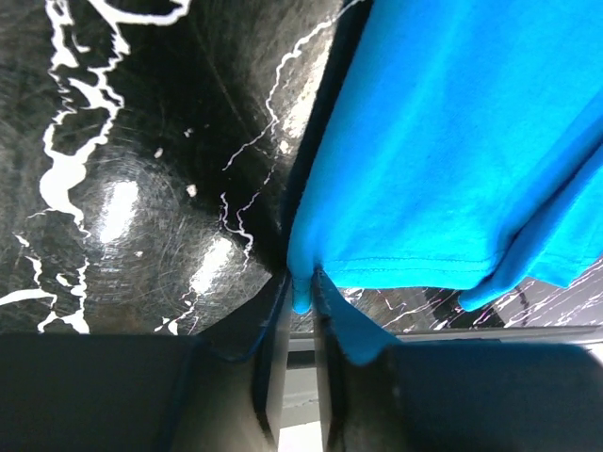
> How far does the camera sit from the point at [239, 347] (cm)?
7.1 cm
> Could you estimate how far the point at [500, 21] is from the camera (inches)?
3.4 in
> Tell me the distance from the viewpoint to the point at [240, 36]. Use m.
0.078 m
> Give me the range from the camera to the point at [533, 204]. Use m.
0.147 m
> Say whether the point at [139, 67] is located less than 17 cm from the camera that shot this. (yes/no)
yes
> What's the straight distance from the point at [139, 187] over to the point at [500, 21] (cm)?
9.9 cm
